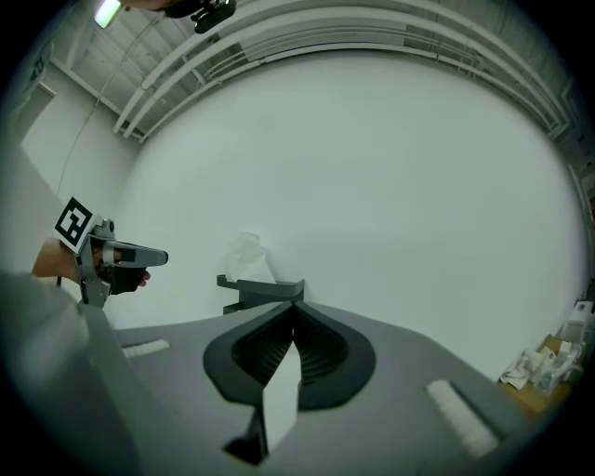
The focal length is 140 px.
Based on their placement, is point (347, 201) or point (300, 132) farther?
point (300, 132)

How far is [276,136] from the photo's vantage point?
1.441 ft

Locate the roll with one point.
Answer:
(246,255)

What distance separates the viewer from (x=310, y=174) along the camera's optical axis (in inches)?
14.80

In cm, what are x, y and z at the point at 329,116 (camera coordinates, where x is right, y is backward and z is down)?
(11.8, -40.8, -42.4)

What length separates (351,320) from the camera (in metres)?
0.074

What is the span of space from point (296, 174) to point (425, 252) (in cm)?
40.2

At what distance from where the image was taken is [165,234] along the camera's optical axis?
495mm

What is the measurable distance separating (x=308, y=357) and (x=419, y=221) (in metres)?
0.385

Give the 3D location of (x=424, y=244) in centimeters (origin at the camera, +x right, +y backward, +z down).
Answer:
(31.7, -27.7, 2.2)

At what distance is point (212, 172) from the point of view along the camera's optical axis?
1.571 feet

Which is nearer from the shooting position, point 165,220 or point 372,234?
point 372,234

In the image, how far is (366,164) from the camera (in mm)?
344

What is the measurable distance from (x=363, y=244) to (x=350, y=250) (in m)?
0.033

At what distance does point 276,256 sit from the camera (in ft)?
1.189

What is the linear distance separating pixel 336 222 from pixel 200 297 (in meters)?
0.492

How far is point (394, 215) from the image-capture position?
1.010ft

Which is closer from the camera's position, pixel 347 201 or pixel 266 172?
pixel 347 201
